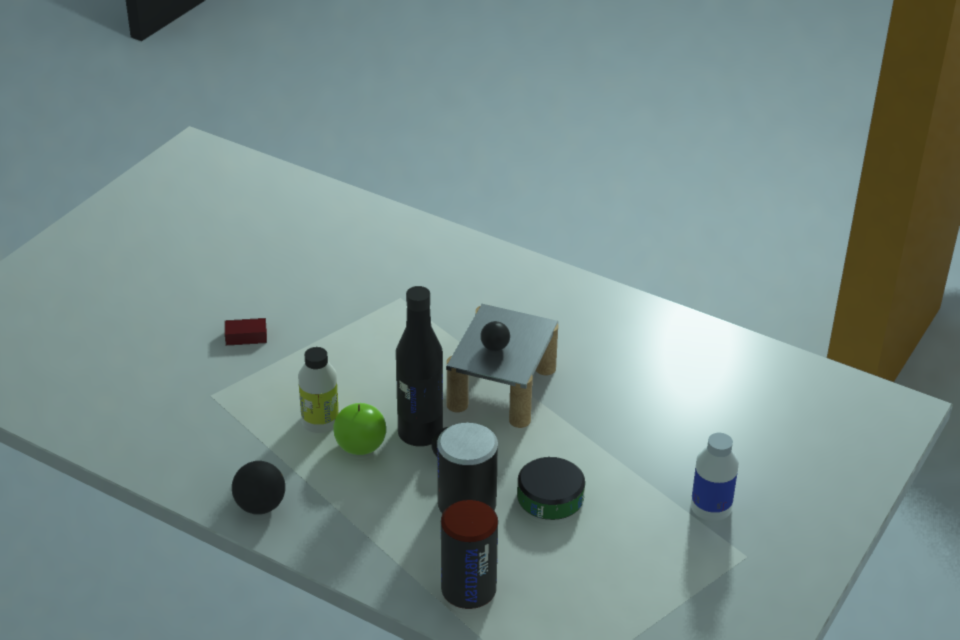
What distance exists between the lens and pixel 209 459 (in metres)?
2.138

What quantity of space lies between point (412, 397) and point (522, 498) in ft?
0.631

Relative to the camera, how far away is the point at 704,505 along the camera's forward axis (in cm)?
205.0

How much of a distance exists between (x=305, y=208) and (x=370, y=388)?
1.450 feet

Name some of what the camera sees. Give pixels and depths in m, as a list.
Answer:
- can (469, 554): 1.882 m

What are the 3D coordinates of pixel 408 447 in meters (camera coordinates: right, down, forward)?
(-0.093, 0.167, 2.159)

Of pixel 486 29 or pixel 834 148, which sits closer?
pixel 834 148

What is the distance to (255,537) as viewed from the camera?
2031mm

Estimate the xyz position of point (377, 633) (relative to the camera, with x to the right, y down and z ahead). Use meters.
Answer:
(-0.180, 0.550, 2.897)

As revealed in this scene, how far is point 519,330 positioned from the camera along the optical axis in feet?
7.305

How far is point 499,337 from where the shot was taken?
2.166 meters

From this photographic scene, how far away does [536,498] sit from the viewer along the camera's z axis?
2042mm

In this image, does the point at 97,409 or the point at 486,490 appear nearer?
the point at 486,490

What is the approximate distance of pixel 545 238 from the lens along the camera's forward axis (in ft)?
12.524

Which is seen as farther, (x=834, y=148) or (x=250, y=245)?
(x=834, y=148)

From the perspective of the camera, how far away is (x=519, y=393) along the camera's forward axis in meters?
2.153

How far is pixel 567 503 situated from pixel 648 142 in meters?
2.225

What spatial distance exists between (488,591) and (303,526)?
0.262m
